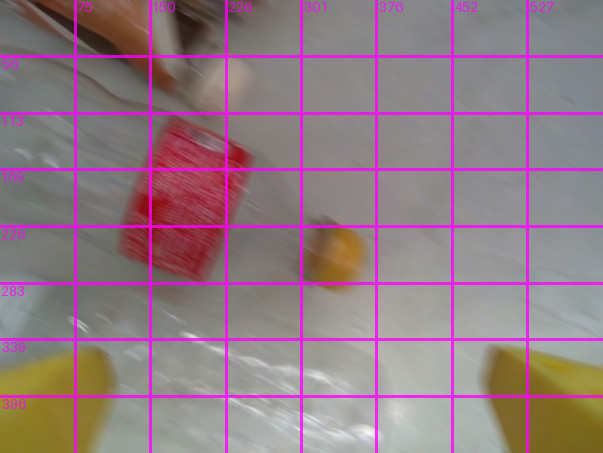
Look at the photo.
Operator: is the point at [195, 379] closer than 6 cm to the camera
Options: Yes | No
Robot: No
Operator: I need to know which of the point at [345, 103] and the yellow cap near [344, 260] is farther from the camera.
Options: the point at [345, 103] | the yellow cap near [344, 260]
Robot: the point at [345, 103]
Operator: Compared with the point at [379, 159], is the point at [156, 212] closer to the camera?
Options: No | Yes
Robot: Yes
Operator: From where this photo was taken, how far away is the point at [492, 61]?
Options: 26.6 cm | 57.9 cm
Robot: 26.6 cm
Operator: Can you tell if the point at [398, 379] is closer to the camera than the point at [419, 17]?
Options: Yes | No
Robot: Yes
